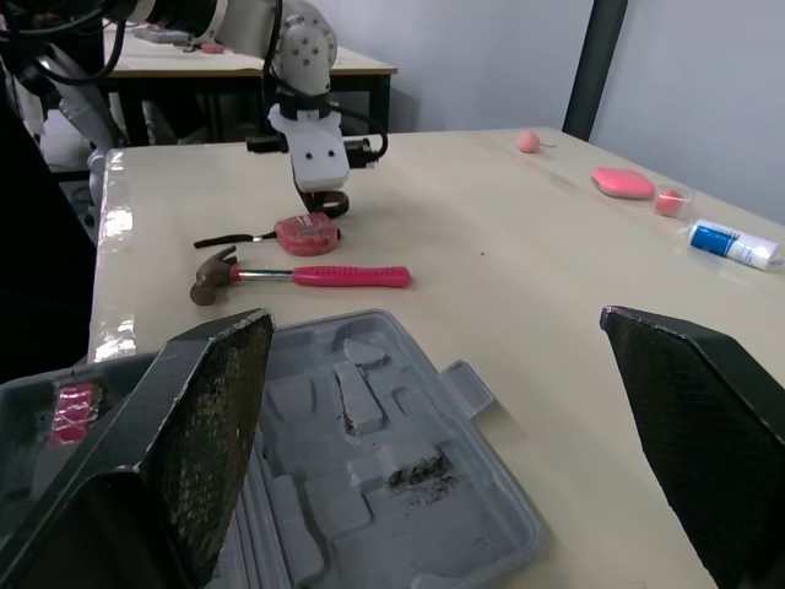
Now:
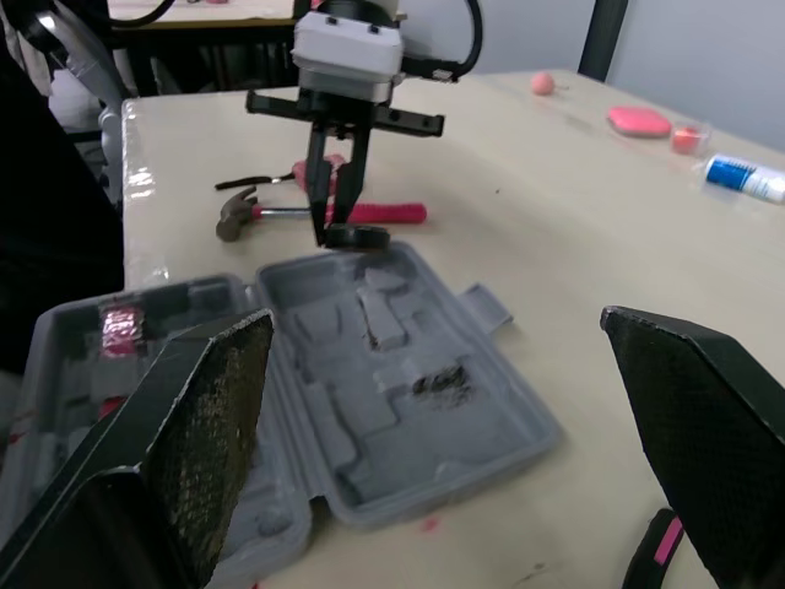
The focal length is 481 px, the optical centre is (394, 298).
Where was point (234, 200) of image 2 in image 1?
[212, 261]
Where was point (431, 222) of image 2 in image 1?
[413, 288]
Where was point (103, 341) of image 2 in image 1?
[54, 424]
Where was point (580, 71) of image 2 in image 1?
[565, 130]
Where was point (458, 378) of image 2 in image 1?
[437, 468]
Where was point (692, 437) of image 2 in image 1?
on the gripper
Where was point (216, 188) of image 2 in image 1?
[194, 246]
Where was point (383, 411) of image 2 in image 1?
[356, 508]
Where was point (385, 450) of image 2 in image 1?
[356, 557]
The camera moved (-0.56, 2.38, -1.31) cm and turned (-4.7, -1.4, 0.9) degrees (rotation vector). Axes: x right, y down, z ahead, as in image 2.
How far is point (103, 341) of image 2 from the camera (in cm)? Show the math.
Match in image 1: (54, 424)
Lens distortion: small
With the camera's turn undone = (54, 424) rotated by (4.7, 1.4, -0.9) degrees = (79, 386)
Parallax in y = 386 - 341 = 45 px
Pixels from centre = 386 - 298 = 88 px
Depth = (focal length · move down - pixels from centre · move ahead) / parallax = (481 · 2.38 - 88 · (-1.31)) / 45 = (1144.78 - (-115.28)) / 45 = 1260.06 / 45 = 28.0 cm
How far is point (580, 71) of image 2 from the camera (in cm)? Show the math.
Match in image 1: (565, 130)
Lens distortion: small
With the camera's turn undone = (565, 130) rotated by (4.7, 1.4, -0.9) degrees = (581, 80)
Parallax in y = 80 - 71 = 9 px, too small to triangulate
Depth ≈ 89.9 cm
